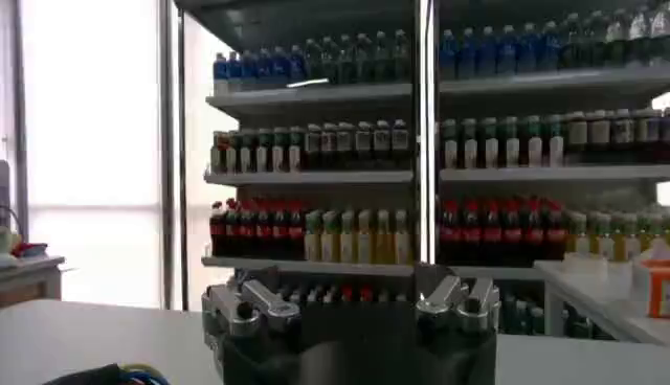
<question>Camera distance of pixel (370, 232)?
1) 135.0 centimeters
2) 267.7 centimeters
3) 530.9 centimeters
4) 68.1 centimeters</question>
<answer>1</answer>
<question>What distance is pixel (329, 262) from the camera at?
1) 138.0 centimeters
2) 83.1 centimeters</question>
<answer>1</answer>
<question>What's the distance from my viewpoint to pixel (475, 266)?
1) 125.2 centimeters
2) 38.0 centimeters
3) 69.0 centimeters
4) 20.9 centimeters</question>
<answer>1</answer>
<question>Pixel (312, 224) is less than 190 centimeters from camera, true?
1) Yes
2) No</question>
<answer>1</answer>
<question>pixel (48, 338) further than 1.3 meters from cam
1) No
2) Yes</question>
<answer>1</answer>
